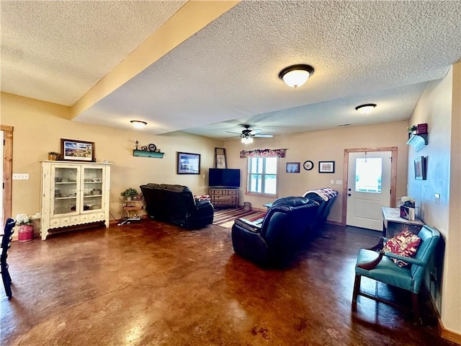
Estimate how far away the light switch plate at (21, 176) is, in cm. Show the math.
Endpoints: (12, 176), (29, 176)
Actual span ~ 31.7 cm
Apparent span = 29 - 12 = 17 px
Focal length ~ 200 px
Depth = focal length * actual span / apparent span = 200 * 31.7 / 17 = 372.9 cm
